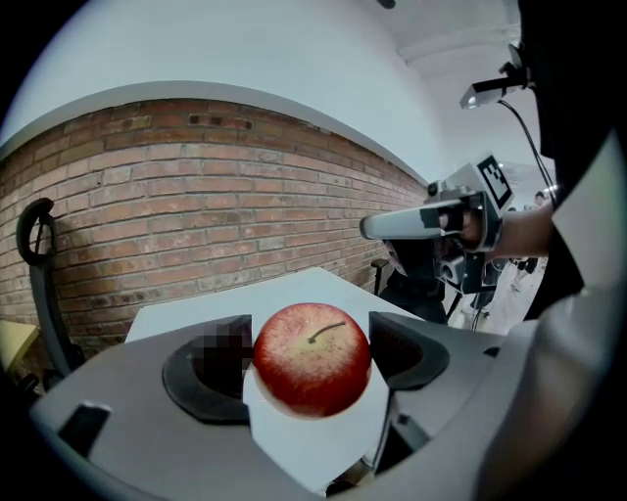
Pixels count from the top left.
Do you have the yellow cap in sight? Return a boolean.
False
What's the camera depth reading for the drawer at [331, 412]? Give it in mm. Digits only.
Not in the image.
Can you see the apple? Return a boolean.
True
